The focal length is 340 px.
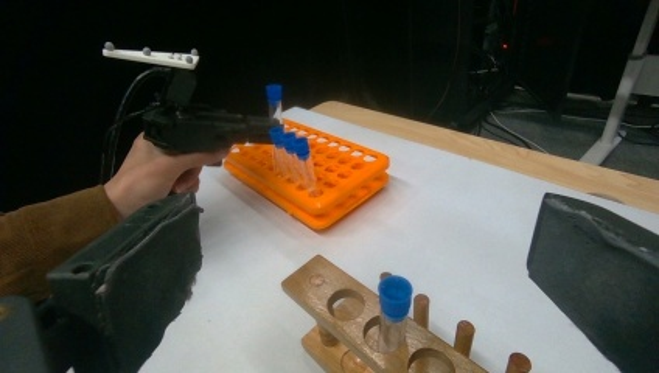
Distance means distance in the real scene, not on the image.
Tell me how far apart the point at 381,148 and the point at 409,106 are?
1045 millimetres

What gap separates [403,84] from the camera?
1478 millimetres

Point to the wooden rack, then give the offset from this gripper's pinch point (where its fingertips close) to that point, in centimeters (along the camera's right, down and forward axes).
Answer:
(342, 306), offset (0.1, 7.7, 12.0)

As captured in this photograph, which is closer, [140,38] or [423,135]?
[423,135]

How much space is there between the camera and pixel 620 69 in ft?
5.691

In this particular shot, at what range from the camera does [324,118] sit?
0.650m

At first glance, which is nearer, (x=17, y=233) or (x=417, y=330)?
(x=417, y=330)

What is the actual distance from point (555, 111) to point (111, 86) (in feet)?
5.631

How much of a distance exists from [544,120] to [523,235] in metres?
1.757

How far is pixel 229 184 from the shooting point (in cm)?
50.9

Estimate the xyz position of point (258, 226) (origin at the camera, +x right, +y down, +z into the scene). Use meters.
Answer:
(-0.087, 0.050, 0.417)

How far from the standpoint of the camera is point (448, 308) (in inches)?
11.26

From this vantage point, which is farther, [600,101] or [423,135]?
[600,101]

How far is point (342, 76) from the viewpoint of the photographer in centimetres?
172.3

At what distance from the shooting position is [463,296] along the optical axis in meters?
0.294

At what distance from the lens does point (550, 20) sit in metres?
1.544

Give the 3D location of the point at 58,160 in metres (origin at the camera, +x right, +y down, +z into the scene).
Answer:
(-0.722, -0.067, 0.894)

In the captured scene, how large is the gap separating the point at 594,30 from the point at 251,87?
1789 millimetres
